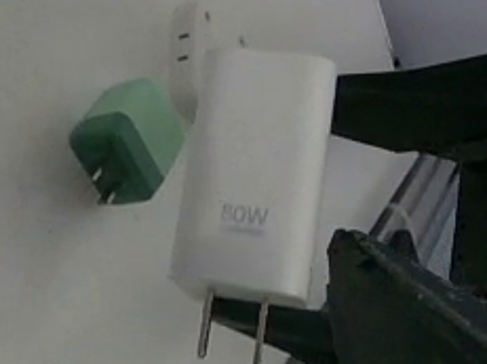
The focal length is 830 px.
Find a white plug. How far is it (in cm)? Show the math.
Location: (262, 125)
Edge pixels: (181, 197), (317, 213)
Apparent span = sqrt((317 - 181)^2 + (213 - 197)^2) = 137 px
Physical span ≈ 3.0 cm
Depth = focal length * physical span / apparent span = 830 * 3.0 / 137 = 18.2 cm
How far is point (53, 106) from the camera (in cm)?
35.9
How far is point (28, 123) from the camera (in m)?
0.345
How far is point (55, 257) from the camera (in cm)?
34.6
